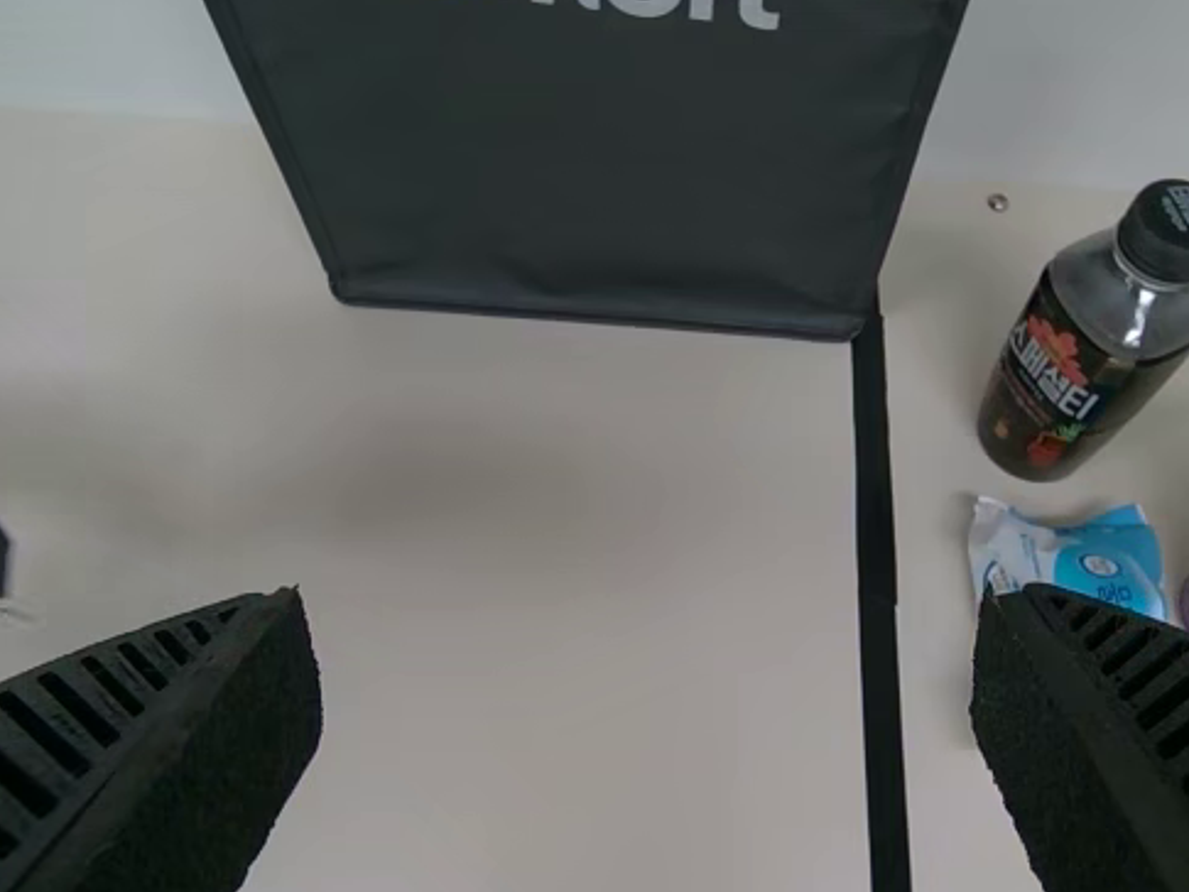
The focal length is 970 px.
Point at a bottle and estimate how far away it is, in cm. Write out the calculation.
Position in the image: (1119, 309)
Endpoints: (1044, 273), (1162, 380)
Span in pixels = √((1162 - 1044)² + (380 - 273)²) = 159 px
Actual span ≈ 6.9 cm
Distance = focal length · actual span / span in pixels = 970 · 6.9 / 159 = 42.1 cm
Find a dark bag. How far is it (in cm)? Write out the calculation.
Position in the image: (596, 143)
Endpoints: (275, 151), (913, 151)
Span in pixels = 913 - 275 = 638 px
Actual span ≈ 28.4 cm
Distance = focal length · actual span / span in pixels = 970 · 28.4 / 638 = 43.2 cm
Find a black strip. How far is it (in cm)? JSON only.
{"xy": [873, 474], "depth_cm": 50.4}
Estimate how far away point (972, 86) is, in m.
0.544
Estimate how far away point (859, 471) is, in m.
0.504
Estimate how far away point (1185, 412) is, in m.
0.536
